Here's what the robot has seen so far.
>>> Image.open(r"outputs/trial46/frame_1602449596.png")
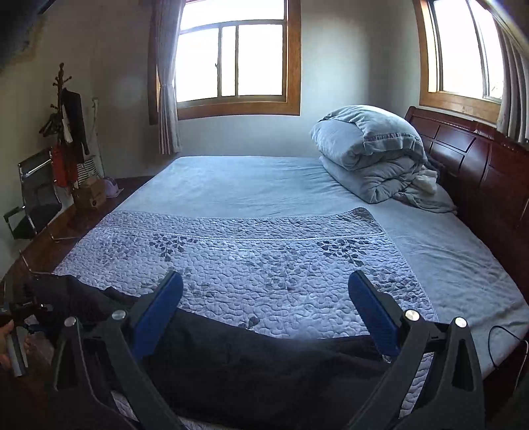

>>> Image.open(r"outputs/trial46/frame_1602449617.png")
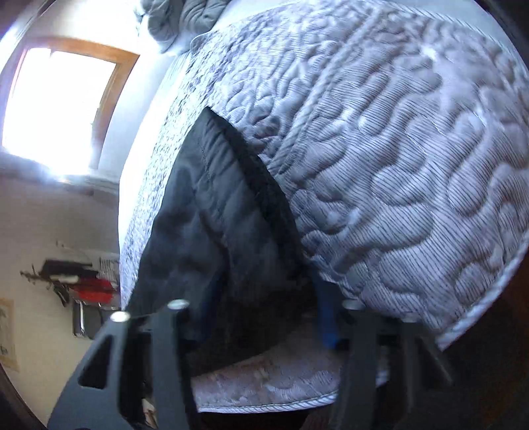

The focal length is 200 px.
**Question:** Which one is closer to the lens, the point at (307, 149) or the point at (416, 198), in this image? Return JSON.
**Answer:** {"result": "point at (416, 198)"}

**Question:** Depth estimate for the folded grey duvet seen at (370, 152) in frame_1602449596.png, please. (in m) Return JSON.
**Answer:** {"result_m": 0.87}

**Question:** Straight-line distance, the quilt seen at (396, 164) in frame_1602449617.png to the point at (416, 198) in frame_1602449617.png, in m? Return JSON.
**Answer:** {"result_m": 0.02}

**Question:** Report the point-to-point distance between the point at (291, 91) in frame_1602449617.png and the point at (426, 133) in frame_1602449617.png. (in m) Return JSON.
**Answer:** {"result_m": 0.11}

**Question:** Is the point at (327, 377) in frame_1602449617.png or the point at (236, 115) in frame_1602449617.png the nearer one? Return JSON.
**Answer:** {"result": "point at (327, 377) in frame_1602449617.png"}

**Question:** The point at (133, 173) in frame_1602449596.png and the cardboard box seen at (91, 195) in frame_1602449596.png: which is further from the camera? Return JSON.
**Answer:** {"result": "point at (133, 173) in frame_1602449596.png"}

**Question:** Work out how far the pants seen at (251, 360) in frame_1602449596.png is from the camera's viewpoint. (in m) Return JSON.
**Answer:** {"result_m": 0.30}

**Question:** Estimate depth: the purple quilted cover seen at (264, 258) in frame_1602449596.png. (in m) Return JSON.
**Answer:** {"result_m": 0.61}

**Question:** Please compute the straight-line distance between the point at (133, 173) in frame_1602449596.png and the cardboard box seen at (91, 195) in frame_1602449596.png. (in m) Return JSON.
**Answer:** {"result_m": 0.67}

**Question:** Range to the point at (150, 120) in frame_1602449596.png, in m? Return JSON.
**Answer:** {"result_m": 1.90}

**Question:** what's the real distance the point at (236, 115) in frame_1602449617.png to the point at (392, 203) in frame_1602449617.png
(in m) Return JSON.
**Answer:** {"result_m": 0.18}

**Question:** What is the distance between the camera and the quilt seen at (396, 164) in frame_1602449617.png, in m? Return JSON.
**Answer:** {"result_m": 0.09}

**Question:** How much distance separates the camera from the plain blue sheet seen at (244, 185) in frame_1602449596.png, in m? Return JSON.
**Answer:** {"result_m": 1.13}

